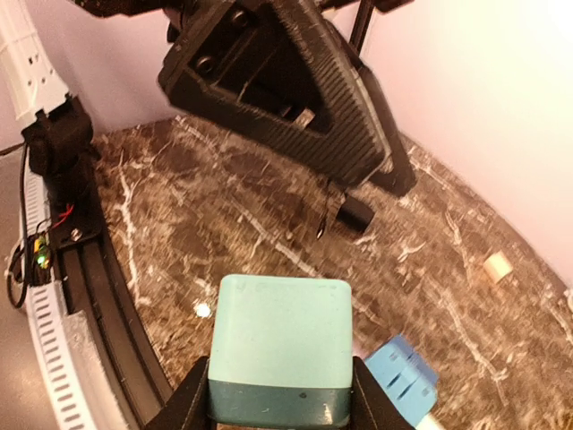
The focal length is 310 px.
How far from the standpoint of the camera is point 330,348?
7.7cm

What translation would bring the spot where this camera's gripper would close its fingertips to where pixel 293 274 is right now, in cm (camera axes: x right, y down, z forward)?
(1.8, 2.0, 28.2)

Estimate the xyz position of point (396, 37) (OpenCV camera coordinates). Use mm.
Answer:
(314, -474, 680)

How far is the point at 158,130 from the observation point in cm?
54.3

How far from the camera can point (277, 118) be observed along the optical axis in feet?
0.293

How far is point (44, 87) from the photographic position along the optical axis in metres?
0.255

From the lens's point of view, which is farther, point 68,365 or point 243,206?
point 243,206

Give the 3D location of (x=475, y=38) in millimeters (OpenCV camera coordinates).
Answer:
(447, -400, 514)

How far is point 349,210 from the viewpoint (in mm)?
439

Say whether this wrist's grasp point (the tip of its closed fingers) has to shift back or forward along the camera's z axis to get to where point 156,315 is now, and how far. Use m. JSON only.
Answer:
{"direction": "forward", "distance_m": 0.209}

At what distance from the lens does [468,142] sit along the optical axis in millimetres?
623

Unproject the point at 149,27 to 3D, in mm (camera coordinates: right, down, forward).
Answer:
(-237, -349, 461)

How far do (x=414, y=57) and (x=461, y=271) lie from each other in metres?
0.550

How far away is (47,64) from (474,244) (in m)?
0.704

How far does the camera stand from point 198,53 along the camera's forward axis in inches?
3.68

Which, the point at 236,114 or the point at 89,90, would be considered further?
the point at 89,90

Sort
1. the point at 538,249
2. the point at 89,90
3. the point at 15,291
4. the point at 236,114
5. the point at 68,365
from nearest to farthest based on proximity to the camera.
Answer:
the point at 236,114 < the point at 68,365 < the point at 15,291 < the point at 89,90 < the point at 538,249

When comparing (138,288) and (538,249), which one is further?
(538,249)

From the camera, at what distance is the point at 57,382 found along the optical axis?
220mm

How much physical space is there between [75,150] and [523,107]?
31.84 inches

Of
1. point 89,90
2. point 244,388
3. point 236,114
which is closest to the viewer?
point 244,388

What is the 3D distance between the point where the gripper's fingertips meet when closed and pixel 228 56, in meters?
0.109

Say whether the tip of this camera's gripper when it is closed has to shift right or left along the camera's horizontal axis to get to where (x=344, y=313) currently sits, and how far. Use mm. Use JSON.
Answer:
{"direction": "right", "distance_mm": 18}

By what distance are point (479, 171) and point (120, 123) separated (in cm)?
81.1

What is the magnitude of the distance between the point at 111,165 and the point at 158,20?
0.928ft

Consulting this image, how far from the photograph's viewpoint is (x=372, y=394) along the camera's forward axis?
2.72 inches

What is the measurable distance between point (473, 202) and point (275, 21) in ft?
2.135
